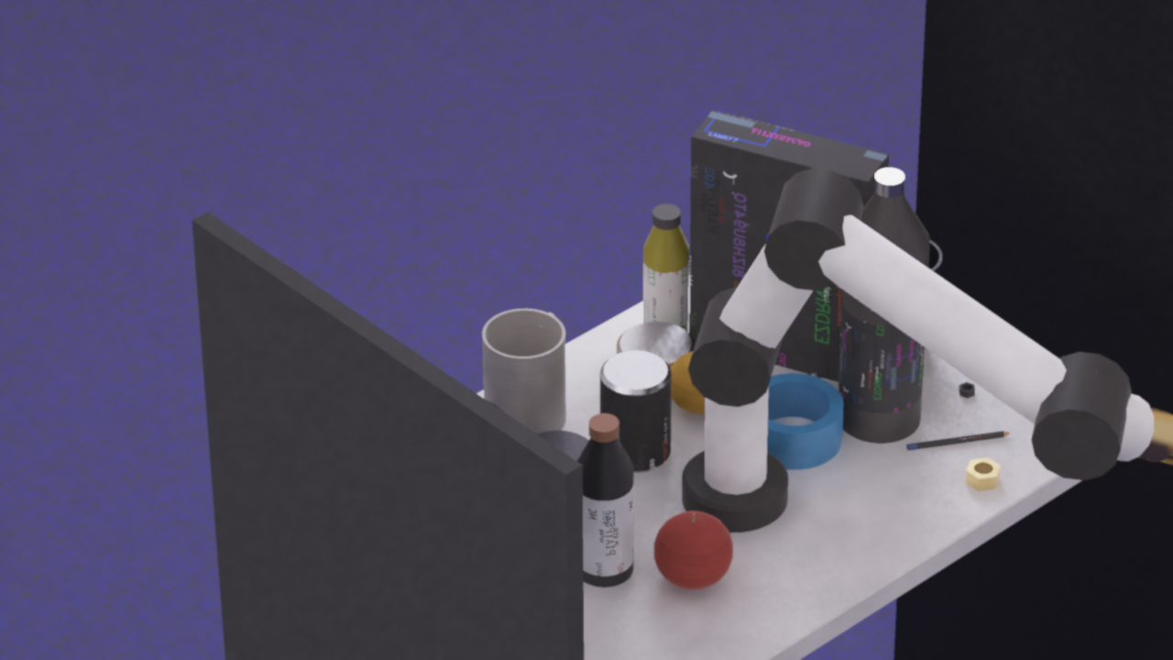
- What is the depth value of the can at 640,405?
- approximately 4.36 metres
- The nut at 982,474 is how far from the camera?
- approximately 4.39 metres
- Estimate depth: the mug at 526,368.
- approximately 4.40 metres
